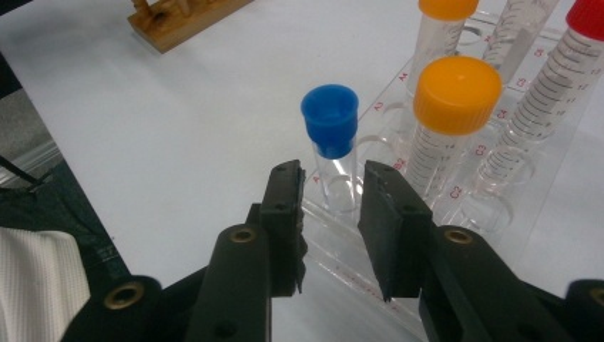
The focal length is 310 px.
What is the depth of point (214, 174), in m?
0.222
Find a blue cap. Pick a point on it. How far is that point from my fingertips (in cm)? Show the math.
Where the fingertips would meet: at (326, 188), depth ≈ 11.2 cm
Blue cap: at (329, 103), depth ≈ 7.4 cm
Ahead = object depth - fingertip depth = 7.4 - 11.2 = -3.8 cm
Right of the fingertips ≈ -0.2 cm
Down from the fingertips ≈ -2.3 cm
Total distance = √(ahead² + right² + down²) = √((-3.8)² + (-0.2)² + (-2.3)²) = 4.4 cm
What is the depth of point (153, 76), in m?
0.292
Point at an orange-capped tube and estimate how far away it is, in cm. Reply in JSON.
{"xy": [457, 93], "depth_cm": 7.8}
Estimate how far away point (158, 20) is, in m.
0.319
